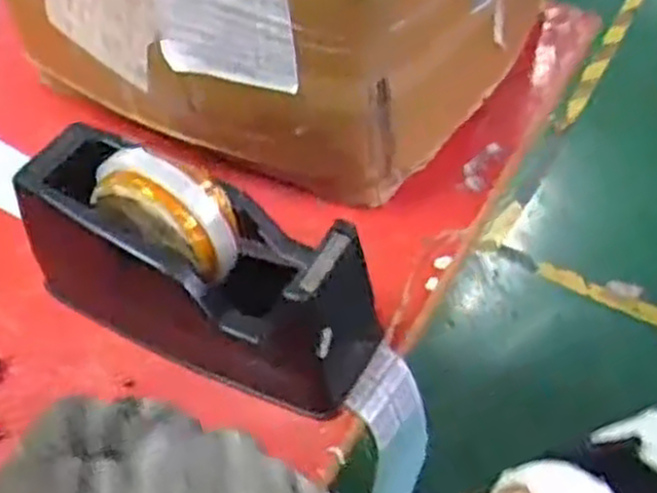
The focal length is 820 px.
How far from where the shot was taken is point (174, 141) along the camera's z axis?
55.7cm

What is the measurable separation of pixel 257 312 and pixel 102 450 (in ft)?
0.72

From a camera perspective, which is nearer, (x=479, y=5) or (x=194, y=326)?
(x=194, y=326)

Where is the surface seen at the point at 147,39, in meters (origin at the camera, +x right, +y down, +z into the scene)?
(-0.107, -0.123, 0.491)

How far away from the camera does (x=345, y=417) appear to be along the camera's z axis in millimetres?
444

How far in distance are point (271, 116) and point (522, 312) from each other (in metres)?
1.02

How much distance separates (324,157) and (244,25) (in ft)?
0.32

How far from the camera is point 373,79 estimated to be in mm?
457

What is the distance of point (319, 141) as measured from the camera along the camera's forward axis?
50.1cm

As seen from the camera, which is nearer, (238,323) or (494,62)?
(238,323)

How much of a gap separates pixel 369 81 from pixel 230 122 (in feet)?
0.34

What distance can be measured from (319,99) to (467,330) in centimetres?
100.4

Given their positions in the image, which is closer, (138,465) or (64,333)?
(138,465)

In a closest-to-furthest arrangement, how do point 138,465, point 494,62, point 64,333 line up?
point 138,465
point 64,333
point 494,62

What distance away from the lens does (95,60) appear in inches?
21.38

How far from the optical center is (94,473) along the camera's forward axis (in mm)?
201

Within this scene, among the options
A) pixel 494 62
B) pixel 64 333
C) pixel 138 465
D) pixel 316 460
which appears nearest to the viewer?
pixel 138 465

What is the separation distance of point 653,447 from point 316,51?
0.918 ft

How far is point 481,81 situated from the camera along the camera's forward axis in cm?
55.3

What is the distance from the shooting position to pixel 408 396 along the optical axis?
47.1 centimetres

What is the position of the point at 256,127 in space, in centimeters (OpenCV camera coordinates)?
(-4.5, -7.4, 51.3)

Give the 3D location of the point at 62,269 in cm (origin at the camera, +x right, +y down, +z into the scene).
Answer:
(-15.2, 1.3, 47.3)

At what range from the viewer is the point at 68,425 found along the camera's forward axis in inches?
8.49
